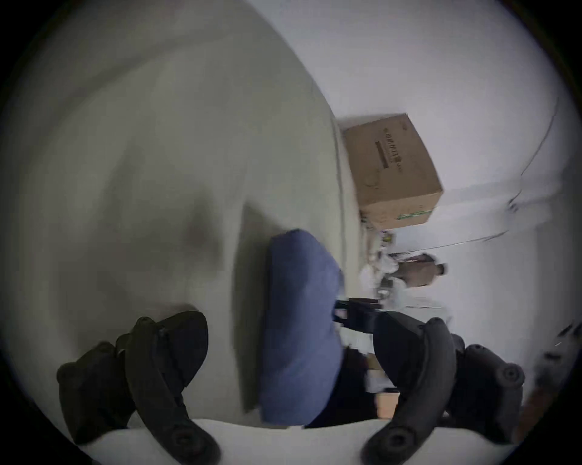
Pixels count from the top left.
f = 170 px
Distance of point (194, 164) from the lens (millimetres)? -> 101
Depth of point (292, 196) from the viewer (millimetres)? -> 227
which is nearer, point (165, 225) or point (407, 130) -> point (165, 225)
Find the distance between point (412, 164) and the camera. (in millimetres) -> 743
